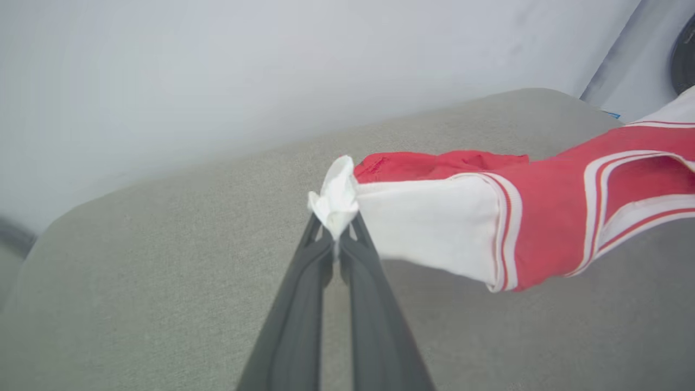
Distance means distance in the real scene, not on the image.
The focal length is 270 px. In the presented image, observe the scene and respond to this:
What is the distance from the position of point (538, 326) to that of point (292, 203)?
1.068 ft

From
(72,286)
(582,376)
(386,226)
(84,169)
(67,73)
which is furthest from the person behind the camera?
(84,169)

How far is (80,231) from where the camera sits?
377mm

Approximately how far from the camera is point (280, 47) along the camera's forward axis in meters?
0.54

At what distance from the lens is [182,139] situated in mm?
590

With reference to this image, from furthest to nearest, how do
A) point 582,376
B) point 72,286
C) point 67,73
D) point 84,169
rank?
point 84,169 → point 67,73 → point 72,286 → point 582,376

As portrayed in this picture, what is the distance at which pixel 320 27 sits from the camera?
1.767 feet

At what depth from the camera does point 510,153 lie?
439mm

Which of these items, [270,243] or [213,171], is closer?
[270,243]

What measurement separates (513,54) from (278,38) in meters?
0.69

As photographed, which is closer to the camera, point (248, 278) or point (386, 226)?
point (386, 226)

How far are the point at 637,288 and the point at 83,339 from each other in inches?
24.99

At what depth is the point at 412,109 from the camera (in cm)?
77.2

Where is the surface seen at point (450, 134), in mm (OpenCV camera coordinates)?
(193, -97, 486)

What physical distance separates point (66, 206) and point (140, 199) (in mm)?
371

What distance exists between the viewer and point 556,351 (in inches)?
10.17

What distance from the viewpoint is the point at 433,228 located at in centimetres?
14.3

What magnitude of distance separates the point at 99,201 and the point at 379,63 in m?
0.62

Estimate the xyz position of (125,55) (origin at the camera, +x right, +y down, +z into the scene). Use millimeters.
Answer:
(-390, -233, 451)

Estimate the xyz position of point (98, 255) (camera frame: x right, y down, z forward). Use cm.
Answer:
(-33.1, 9.1, 34.1)

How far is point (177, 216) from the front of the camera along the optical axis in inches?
14.88

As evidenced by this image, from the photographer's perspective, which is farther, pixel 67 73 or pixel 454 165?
pixel 67 73

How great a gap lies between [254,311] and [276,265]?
5.5 cm
